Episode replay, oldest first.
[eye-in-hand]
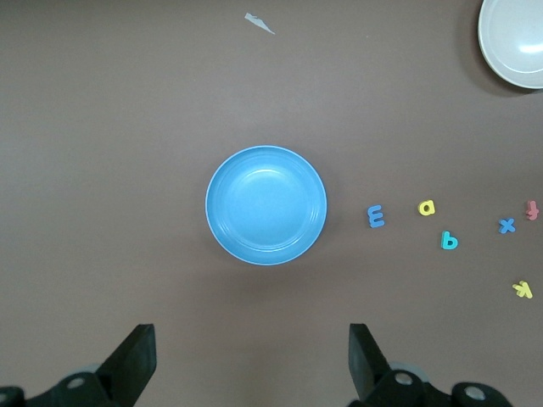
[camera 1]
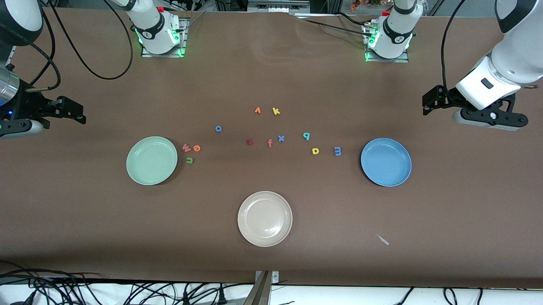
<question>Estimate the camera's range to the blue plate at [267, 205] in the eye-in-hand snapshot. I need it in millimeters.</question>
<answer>553 millimeters</answer>
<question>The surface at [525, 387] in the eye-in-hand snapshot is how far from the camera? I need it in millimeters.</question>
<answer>605 millimeters</answer>
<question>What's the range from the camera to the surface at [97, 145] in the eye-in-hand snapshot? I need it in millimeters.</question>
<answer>546 millimeters</answer>
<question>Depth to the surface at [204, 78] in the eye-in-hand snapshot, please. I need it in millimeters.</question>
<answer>533 millimeters</answer>
